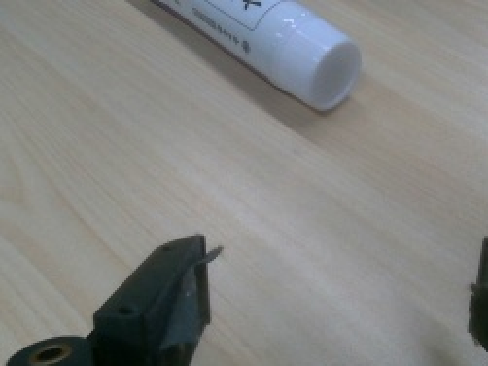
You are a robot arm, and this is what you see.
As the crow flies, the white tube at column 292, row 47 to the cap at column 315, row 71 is 0.012 m.
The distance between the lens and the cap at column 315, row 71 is 0.148 m.
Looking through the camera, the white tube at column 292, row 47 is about 0.149 m away.
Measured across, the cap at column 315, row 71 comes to 0.030 m.
